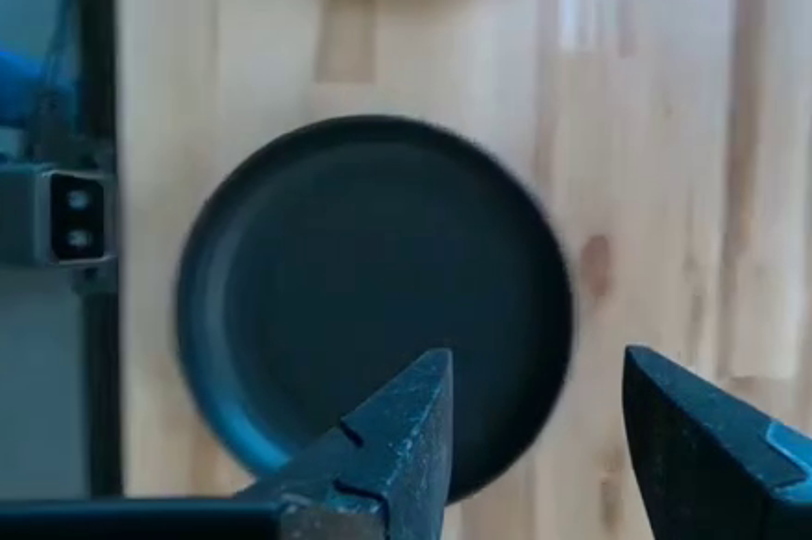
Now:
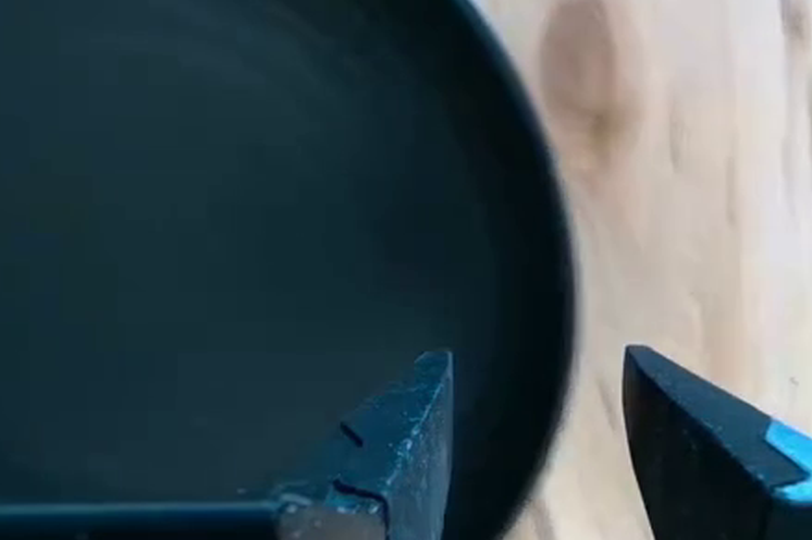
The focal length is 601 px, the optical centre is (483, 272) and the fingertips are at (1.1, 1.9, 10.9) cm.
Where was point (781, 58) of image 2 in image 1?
[679, 276]
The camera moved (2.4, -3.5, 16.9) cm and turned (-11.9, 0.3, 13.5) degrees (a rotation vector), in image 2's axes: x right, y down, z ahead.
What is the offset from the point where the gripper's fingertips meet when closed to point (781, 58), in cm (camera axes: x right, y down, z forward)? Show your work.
Match in image 1: (679, 276)
Lens distortion: small
With the camera's turn undone = (679, 276) rotated by (11.9, -0.3, -13.5) degrees = (662, 103)
Disparity in x = 662 − 781 = -119 px
Pixels from centre = 662 − 483 = 179 px
Depth = (focal length × move right − pixels from centre × move ahead) / disparity = (601 × 2.4 − 179 × 16.9) / (-119) = (1442.4 − 3025.1) / (-119) = -1582.7 / (-119) = 13.3 cm
Right of the camera = (x − centre x) × depth / focal length = (781 − 483) × 13.3 / 601 = 6.6 cm
Down from the camera = (y − centre y) × depth / focal length = (58 − 272) × 13.3 / 601 = -4.7 cm
From the fingertips = (right, down, depth) − fingertips = (6.6, -4.7, 13.3) − (1.1, 1.9, 10.9) = (5.5, -6.6, 2.4) cm
Between the fingers? no
